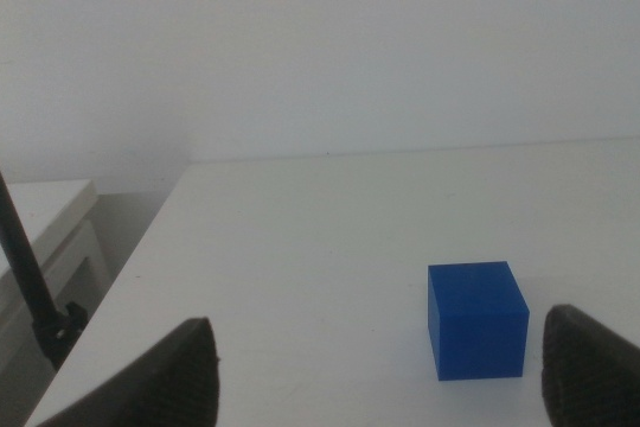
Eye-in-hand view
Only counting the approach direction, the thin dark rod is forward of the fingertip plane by 262 mm.
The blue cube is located 186 mm from the end effector's fingertips.
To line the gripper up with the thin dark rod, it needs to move 263 mm left.
